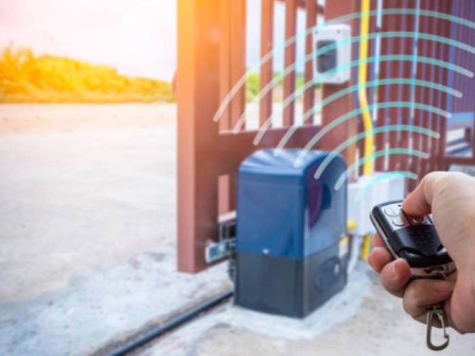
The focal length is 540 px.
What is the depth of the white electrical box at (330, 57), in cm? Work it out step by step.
Edges: (332, 24), (332, 84)
Physical span ≈ 27.8 cm
Span in the image = 84 - 24 = 60 px
Depth = focal length × physical span / span in the image = 540 × 27.8 / 60 = 250.2 cm
